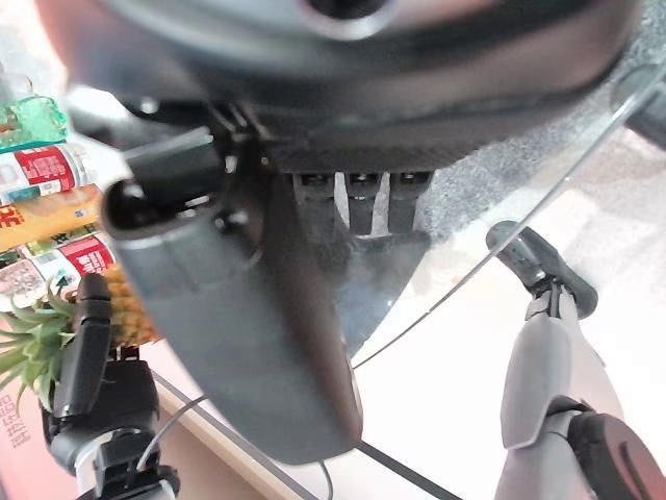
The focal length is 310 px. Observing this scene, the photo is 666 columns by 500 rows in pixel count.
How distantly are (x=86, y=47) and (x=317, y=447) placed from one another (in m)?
0.100

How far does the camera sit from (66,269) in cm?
42.9

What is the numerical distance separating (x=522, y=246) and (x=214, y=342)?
0.573m

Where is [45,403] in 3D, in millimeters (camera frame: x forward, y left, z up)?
(239, 220, -110)

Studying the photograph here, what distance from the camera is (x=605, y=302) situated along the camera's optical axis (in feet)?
1.744

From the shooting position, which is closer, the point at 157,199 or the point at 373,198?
the point at 157,199

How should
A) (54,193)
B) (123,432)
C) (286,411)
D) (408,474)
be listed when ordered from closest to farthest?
(286,411) → (123,432) → (54,193) → (408,474)

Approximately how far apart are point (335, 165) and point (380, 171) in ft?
0.047

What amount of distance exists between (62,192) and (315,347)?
1.603 feet

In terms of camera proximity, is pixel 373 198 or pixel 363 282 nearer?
pixel 373 198

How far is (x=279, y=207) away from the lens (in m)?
0.061

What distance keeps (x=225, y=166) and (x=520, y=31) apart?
0.145ft

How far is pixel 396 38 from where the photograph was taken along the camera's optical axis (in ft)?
0.125

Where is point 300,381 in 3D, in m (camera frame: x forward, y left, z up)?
(0.072, 0.007, -0.028)

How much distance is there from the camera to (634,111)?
0.310m

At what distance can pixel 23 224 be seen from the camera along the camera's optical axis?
381mm

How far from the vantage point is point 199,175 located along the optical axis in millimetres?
51

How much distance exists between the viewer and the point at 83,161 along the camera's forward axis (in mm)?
425

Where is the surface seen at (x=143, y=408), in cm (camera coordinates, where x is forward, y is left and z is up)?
(26.4, 15.9, -12.5)

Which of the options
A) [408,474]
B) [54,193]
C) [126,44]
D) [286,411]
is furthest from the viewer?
[408,474]

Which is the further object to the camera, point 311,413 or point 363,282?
point 363,282

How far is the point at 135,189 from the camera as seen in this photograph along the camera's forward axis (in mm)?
54

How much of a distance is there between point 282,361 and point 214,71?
0.054 meters
